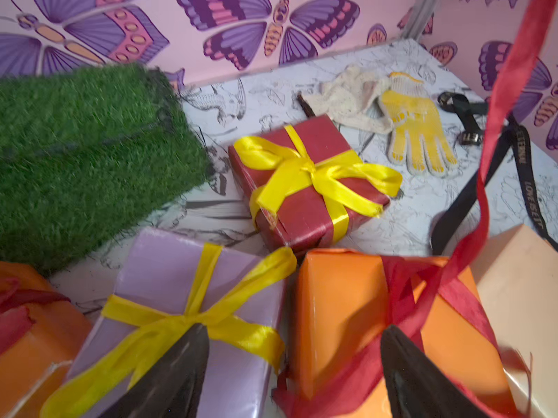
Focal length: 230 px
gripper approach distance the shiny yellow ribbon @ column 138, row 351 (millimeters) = 36
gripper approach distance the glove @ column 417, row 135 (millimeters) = 364
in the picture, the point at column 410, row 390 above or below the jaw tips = below
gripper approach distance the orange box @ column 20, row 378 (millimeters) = 23
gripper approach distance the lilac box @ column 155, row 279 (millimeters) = 78
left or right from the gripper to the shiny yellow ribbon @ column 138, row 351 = left
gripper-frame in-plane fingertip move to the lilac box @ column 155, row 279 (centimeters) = left by 11.1, down by 4.5
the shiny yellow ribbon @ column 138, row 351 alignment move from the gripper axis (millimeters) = left by 105, down by 65
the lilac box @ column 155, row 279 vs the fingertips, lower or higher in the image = higher
